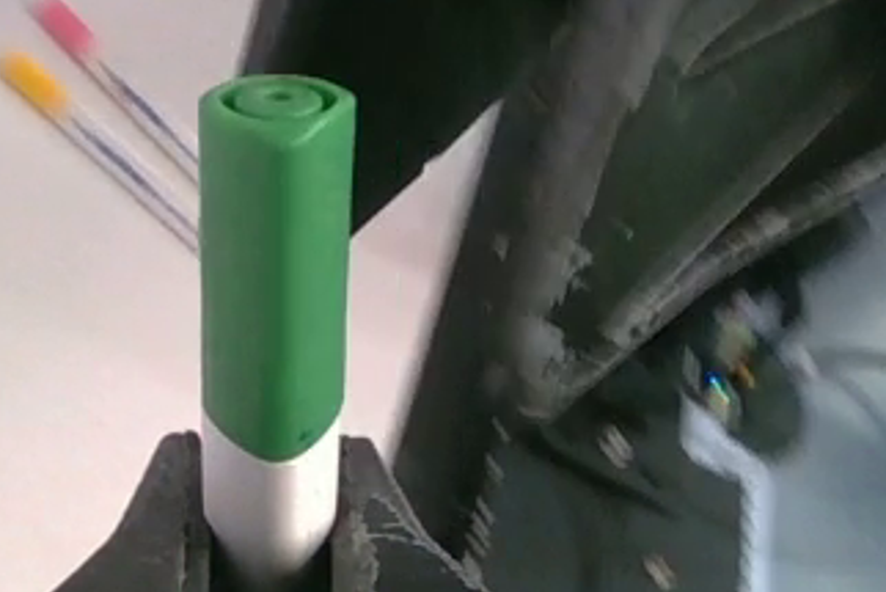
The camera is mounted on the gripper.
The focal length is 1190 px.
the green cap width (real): 1.2 centimeters
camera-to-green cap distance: 9.1 centimeters
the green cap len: 3.2 centimeters
